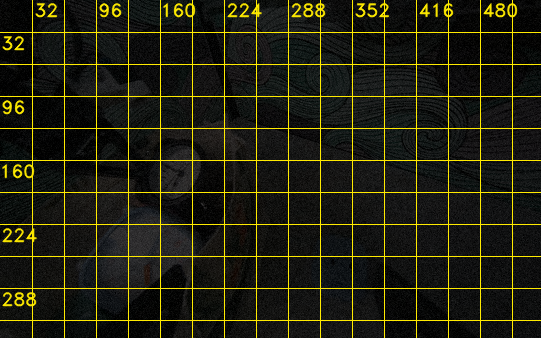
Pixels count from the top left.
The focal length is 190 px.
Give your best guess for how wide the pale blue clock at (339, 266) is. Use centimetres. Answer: approximately 9.0 centimeters
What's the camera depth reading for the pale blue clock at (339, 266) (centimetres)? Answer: approximately 32.4 centimeters
